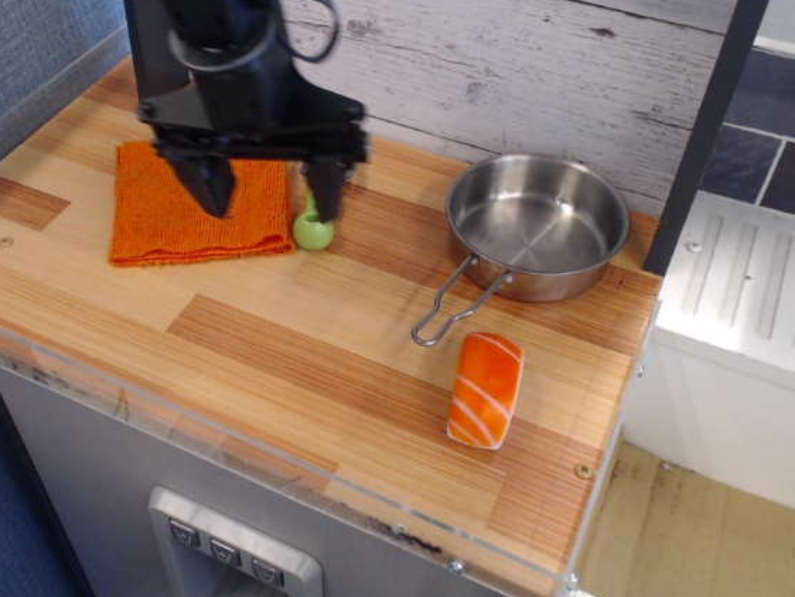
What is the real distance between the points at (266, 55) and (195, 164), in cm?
6.6
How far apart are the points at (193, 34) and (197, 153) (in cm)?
7.3
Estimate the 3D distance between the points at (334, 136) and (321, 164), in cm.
1.3
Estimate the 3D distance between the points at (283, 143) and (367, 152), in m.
0.037
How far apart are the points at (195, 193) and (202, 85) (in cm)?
7.3
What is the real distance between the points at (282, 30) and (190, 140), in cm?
6.5
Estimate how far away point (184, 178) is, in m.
0.397
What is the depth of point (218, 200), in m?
0.417
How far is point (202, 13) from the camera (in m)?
0.313
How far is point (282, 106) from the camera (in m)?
0.369
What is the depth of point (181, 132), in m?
0.384
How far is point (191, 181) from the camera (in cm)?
39.8
